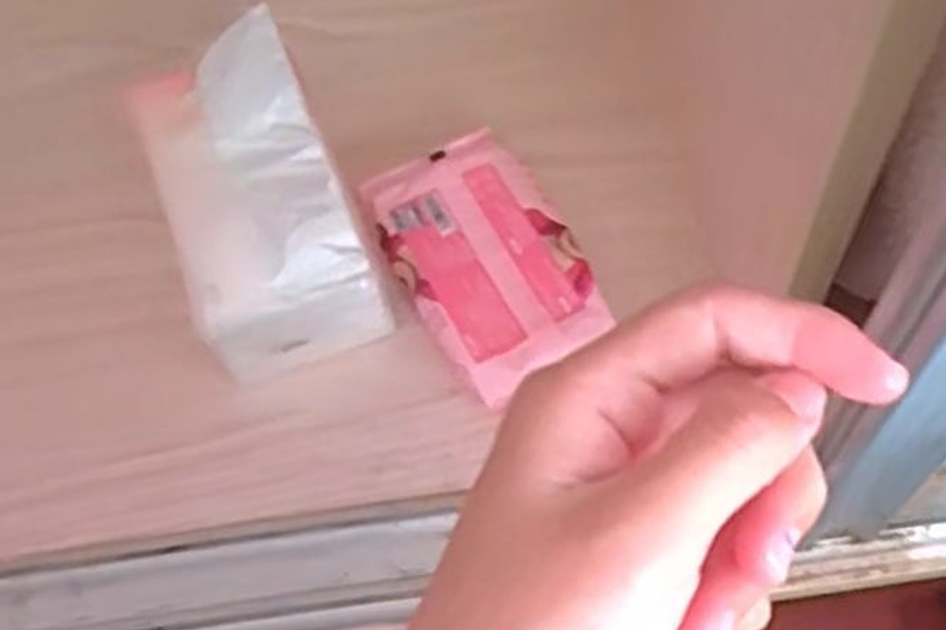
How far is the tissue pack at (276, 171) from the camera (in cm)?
54.7
